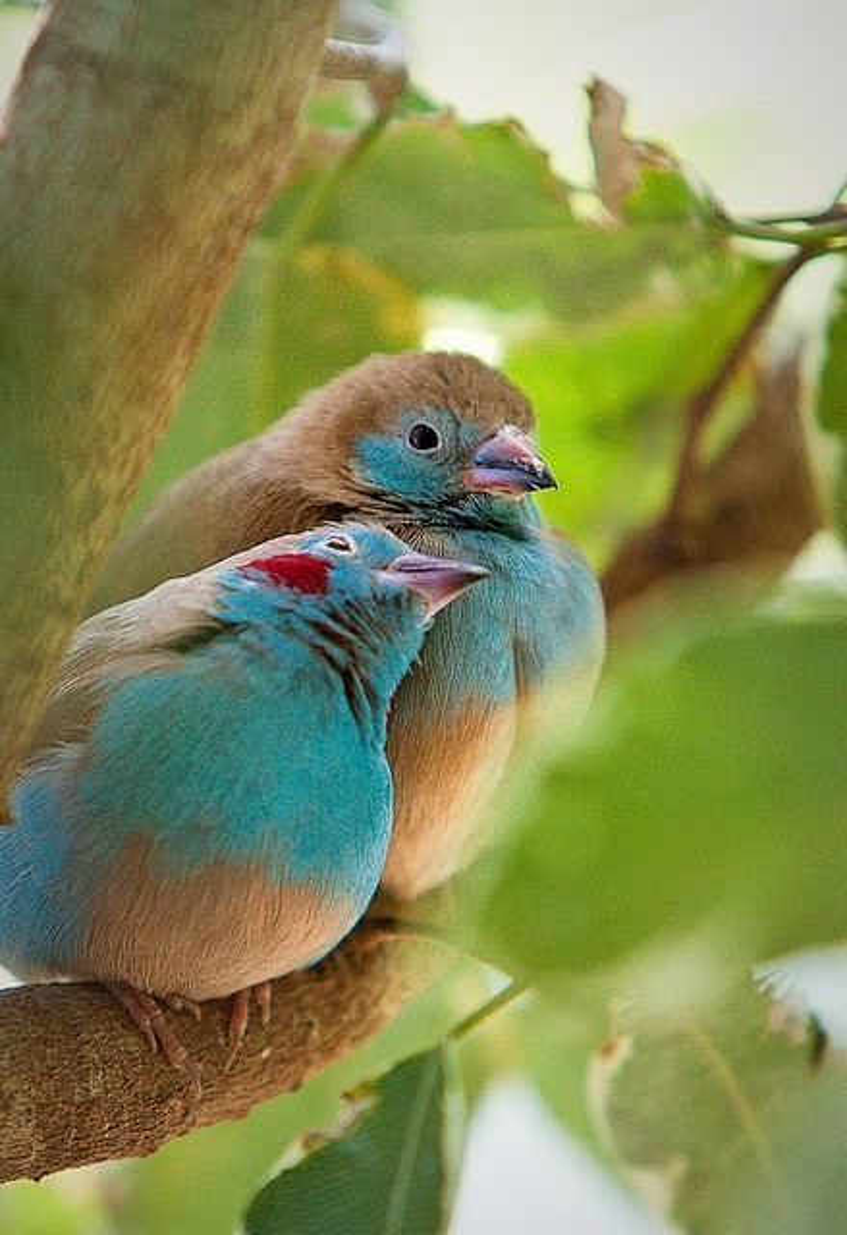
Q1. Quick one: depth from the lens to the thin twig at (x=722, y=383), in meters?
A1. Roughly 0.353 meters.

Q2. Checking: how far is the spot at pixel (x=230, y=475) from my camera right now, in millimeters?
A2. 276 millimeters.

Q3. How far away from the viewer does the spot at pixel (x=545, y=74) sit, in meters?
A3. Around 0.390 meters.

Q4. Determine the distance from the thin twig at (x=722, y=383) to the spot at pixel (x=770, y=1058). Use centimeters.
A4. ~14.1 centimeters

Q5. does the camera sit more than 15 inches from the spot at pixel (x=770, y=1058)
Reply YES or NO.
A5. NO.

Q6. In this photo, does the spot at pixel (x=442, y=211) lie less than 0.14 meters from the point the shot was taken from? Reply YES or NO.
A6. NO.

